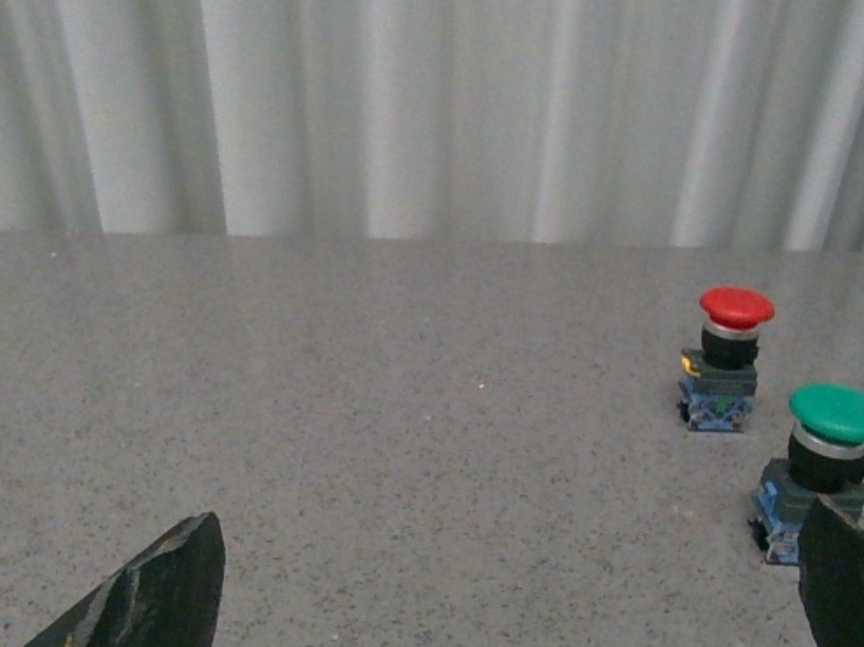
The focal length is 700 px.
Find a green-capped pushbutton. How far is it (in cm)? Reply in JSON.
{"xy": [838, 415], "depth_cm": 27.7}
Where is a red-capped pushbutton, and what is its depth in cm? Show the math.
Position in the image: (737, 310)
Edges: (703, 308), (773, 308)
Apparent size = 773 - 703 = 70 px
True size: about 3.5 cm
Depth = focal length * true size / apparent size = 700 * 3.5 / 70 = 35.0 cm
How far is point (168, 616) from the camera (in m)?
0.08
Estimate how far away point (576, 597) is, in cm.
29.0
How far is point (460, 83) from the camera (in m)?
0.64
